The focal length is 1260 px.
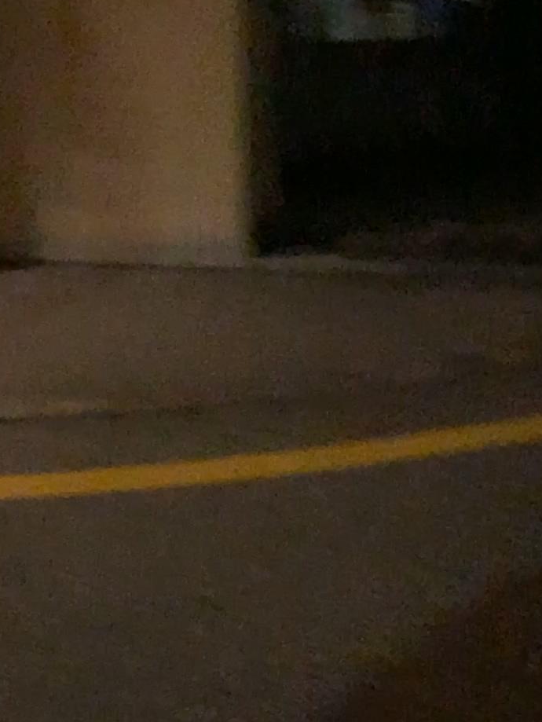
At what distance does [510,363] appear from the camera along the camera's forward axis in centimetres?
456

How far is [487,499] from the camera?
354 cm

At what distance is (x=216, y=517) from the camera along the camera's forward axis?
338 centimetres

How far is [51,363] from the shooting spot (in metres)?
4.46

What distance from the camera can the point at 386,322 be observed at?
4.98 meters

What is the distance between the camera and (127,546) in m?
3.19

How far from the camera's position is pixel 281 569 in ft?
10.2

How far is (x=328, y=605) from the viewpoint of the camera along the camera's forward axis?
9.70 feet

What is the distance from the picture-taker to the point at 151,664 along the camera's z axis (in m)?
2.68
